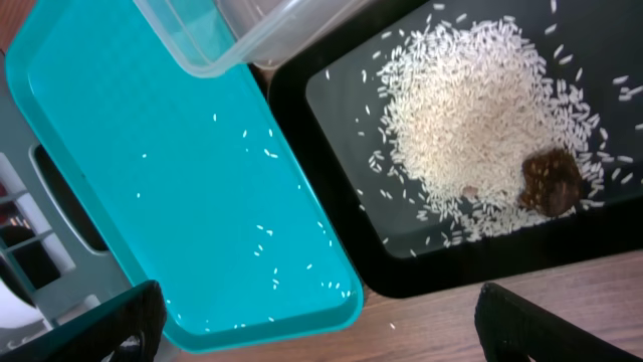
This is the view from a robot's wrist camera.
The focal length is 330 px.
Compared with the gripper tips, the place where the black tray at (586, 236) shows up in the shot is higher.
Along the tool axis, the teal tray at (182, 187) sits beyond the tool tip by 23.2cm.
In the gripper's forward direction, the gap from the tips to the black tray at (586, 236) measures 10.5cm.
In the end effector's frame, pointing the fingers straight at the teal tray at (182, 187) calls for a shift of 14.4cm left and 7.7cm down.
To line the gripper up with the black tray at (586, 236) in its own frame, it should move 17.3cm right and 4.9cm down.
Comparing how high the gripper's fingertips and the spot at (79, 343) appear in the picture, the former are higher.
